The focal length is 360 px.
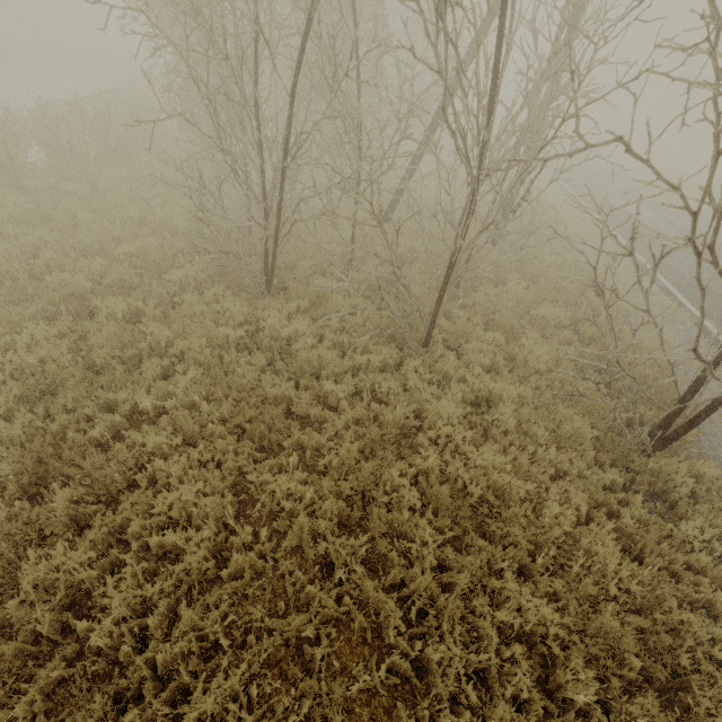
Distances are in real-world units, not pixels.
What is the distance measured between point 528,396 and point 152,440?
5.71 meters

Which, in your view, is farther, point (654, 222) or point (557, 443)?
point (654, 222)

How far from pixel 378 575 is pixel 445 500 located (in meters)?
1.15

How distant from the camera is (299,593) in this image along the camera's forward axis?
3.89 metres

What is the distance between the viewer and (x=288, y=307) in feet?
24.0

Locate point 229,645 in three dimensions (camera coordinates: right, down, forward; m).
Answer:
(-1.27, 2.75, 3.49)

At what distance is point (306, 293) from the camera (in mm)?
7391

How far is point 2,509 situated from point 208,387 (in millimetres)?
2517

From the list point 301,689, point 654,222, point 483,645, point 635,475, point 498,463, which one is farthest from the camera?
point 654,222

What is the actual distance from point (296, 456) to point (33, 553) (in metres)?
2.67

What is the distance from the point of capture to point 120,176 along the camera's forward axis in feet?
38.5

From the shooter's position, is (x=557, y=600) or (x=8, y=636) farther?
(x=557, y=600)

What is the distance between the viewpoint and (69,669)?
10.2 feet

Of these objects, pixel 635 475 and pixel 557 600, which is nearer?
pixel 557 600

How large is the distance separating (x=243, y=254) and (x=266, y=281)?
151cm

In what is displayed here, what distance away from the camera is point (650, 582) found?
13.5 ft

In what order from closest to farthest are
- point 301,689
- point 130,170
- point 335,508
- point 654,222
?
point 301,689 → point 335,508 → point 130,170 → point 654,222

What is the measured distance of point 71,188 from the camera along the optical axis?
10.2m

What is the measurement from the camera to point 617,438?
523cm

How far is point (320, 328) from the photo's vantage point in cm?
689

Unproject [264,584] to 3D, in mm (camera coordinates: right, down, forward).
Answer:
(-1045, 2426, 3910)

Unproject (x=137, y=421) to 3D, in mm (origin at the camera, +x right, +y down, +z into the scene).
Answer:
(-3271, 882, 5273)

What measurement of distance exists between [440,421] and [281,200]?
4445 millimetres
